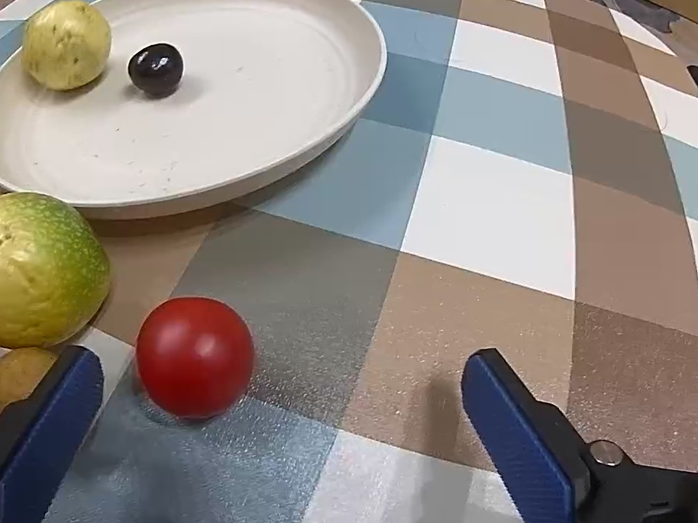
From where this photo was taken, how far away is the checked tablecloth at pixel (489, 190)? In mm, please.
172
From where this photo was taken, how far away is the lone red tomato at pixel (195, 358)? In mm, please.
108
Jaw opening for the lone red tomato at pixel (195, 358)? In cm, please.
3.1
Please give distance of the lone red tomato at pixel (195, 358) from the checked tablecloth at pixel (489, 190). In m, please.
0.130
